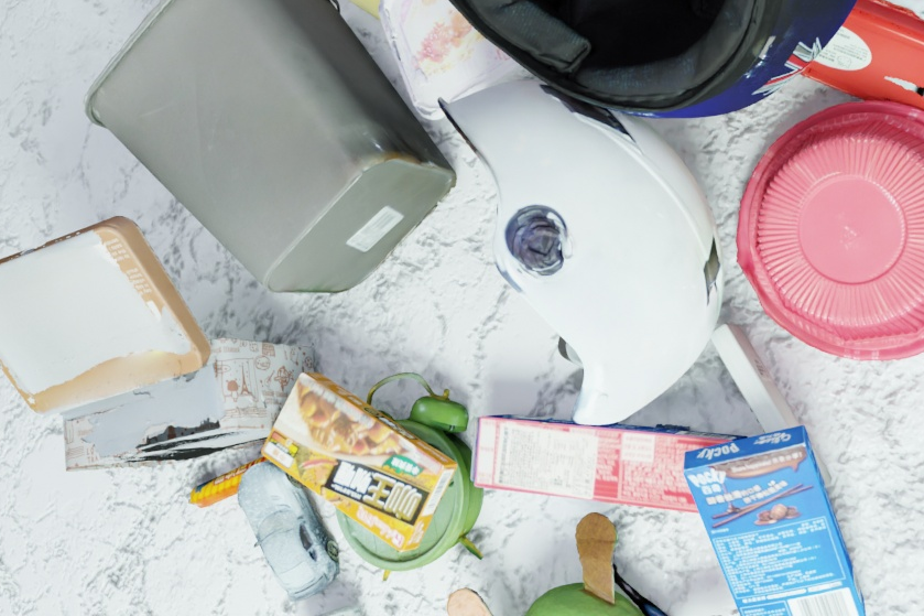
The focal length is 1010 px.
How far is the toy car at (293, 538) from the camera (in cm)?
85.7
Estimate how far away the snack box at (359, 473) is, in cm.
79.4
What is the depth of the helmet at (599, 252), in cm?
71.7
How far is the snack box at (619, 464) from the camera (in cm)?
76.9
